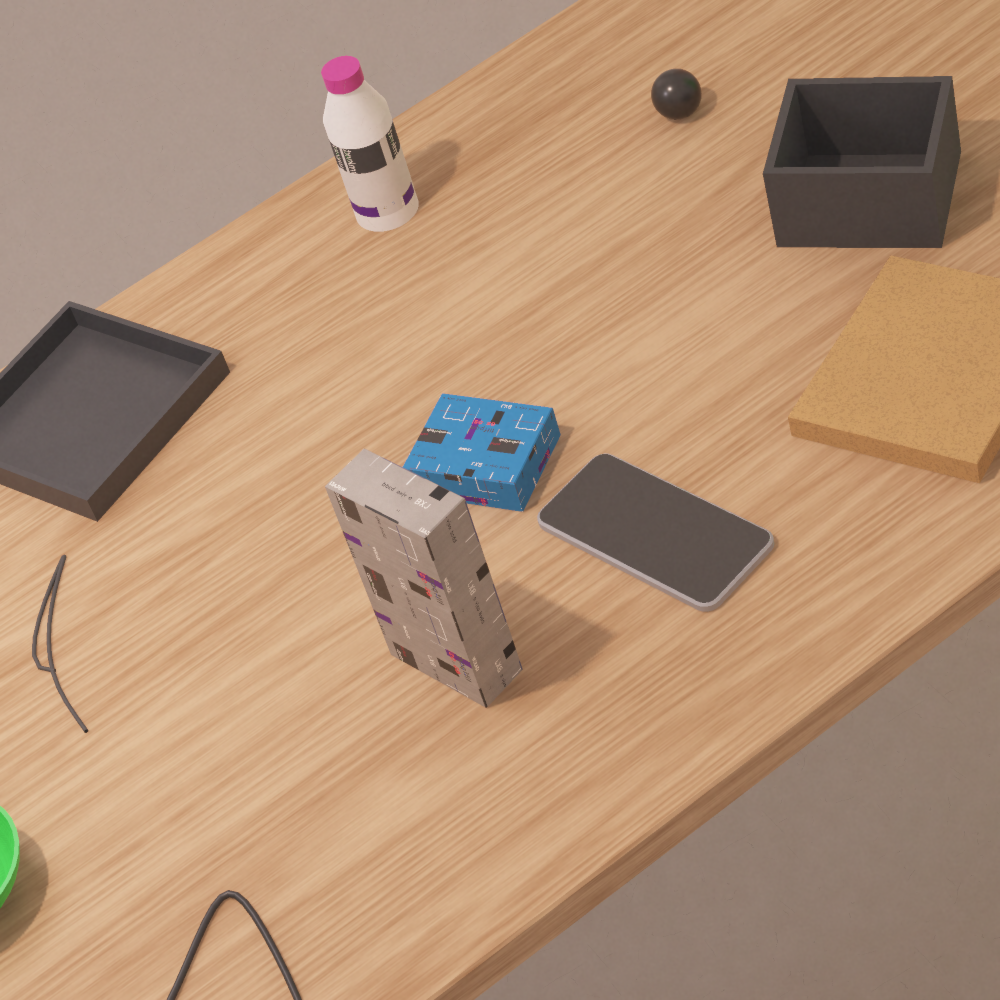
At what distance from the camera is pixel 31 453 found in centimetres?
195.1

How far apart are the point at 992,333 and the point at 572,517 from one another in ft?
1.037

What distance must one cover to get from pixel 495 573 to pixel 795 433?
0.228 metres

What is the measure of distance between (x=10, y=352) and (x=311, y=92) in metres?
0.559

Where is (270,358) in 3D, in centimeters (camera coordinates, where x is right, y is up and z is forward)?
(-17.4, 10.7, 196.9)

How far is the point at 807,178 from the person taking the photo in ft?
6.136

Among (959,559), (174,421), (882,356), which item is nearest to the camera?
(959,559)

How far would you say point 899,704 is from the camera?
2580 mm

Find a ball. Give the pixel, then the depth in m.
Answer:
[676, 94], 2.025 m

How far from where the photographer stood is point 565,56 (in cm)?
214.3

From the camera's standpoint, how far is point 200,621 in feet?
5.901

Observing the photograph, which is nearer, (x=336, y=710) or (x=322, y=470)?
(x=336, y=710)

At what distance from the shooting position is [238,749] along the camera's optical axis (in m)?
1.712

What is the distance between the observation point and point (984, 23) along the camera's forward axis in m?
2.052

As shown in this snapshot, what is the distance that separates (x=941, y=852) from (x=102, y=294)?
137.8 centimetres

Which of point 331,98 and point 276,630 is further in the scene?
point 331,98

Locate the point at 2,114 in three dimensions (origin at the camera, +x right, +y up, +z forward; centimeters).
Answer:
(-68.9, 53.4, 360.8)

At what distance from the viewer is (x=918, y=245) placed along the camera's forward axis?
189.2 centimetres
